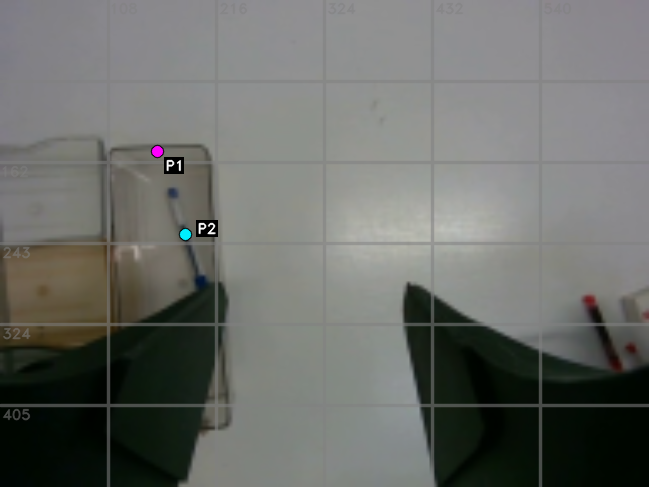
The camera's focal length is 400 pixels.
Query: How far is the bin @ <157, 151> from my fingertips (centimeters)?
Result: 28.5 centimetres
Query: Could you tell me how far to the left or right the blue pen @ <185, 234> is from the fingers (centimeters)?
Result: 12.4 centimetres left
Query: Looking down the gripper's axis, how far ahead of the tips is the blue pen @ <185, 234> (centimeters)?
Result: 16.1 centimetres
